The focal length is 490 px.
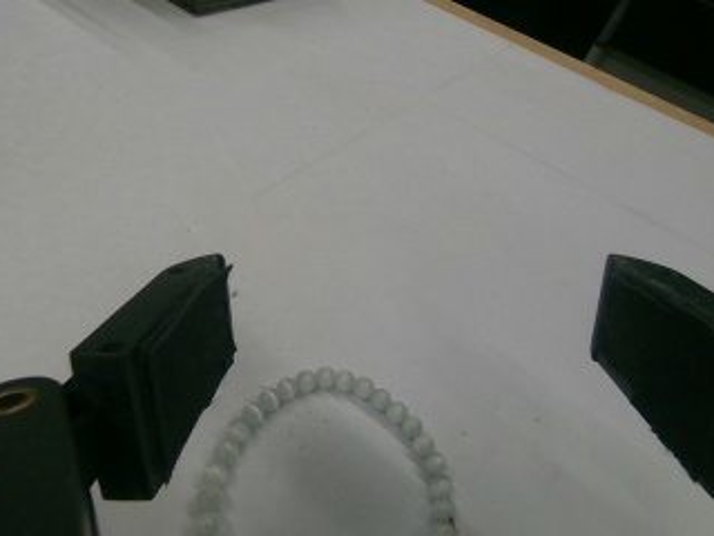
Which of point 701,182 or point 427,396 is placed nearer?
point 427,396

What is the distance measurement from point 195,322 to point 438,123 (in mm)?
211

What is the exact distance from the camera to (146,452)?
67mm

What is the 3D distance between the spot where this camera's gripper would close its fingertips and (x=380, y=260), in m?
0.070

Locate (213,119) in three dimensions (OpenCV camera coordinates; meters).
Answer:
(-0.064, -0.066, 0.219)

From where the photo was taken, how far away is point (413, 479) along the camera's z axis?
5.09 inches

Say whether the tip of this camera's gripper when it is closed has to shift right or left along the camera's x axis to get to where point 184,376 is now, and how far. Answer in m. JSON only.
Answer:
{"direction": "left", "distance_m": 0.040}

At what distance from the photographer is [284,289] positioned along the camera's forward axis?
16.3 centimetres

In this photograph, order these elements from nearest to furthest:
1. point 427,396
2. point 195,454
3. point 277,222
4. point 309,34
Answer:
point 195,454, point 427,396, point 277,222, point 309,34

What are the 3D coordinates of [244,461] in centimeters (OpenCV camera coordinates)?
(-2.8, 4.9, 12.3)

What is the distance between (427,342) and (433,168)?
102mm

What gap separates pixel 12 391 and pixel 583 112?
337 millimetres

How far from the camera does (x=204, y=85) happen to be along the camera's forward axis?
0.775ft

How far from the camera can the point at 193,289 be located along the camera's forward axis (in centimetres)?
8.2

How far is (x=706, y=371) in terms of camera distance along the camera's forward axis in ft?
0.235

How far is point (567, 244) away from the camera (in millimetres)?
213

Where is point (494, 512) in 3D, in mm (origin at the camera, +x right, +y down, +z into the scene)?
(37, 65, 128)

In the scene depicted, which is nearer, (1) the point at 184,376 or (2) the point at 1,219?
(1) the point at 184,376

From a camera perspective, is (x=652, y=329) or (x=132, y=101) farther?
(x=132, y=101)

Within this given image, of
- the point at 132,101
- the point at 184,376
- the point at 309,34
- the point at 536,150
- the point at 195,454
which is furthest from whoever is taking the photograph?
the point at 309,34

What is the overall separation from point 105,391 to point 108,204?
0.415 ft

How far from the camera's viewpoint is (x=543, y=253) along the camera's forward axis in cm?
20.5

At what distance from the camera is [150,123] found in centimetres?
20.8

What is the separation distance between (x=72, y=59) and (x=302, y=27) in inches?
5.34

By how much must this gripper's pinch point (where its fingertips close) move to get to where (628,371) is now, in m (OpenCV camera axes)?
(0.039, 0.013, -0.021)

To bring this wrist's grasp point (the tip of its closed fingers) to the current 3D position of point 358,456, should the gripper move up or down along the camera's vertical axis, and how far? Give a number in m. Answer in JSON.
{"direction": "down", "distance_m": 0.044}
